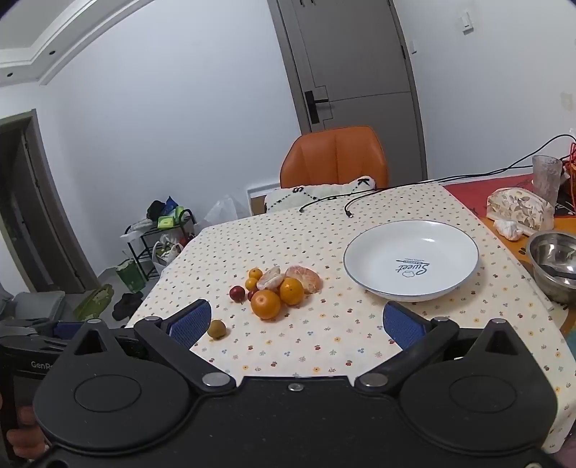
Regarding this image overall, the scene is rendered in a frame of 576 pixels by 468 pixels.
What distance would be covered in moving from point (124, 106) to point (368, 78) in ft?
6.363

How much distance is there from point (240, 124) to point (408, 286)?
70.33 inches

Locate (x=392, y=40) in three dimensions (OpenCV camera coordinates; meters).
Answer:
(0.688, -1.407, 1.443)

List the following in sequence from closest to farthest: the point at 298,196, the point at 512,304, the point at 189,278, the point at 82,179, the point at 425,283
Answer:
1. the point at 512,304
2. the point at 425,283
3. the point at 189,278
4. the point at 298,196
5. the point at 82,179

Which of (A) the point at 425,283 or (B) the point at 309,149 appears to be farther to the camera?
(B) the point at 309,149

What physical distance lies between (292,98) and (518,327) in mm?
1851

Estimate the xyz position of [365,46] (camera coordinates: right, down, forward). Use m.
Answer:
(0.481, -1.334, 1.489)

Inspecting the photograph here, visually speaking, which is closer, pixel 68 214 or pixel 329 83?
pixel 329 83

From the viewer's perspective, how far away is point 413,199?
63.0 cm

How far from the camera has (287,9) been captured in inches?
54.28

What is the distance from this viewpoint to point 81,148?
1854 millimetres

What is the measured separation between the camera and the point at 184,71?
160.7 cm

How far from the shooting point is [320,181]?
1164 millimetres

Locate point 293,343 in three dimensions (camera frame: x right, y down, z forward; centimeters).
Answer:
(-0.3, 13.4, 32.4)

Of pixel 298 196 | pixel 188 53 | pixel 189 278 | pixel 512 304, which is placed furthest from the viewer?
pixel 188 53

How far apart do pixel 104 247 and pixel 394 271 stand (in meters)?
2.913

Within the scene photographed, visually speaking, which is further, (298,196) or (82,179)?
(82,179)

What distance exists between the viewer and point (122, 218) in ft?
7.099

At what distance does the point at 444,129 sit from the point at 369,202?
115.6 centimetres

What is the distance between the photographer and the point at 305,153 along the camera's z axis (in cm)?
115.2

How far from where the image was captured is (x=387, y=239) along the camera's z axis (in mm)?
453

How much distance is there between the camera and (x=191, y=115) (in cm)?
176.7

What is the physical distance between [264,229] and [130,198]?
2015 millimetres
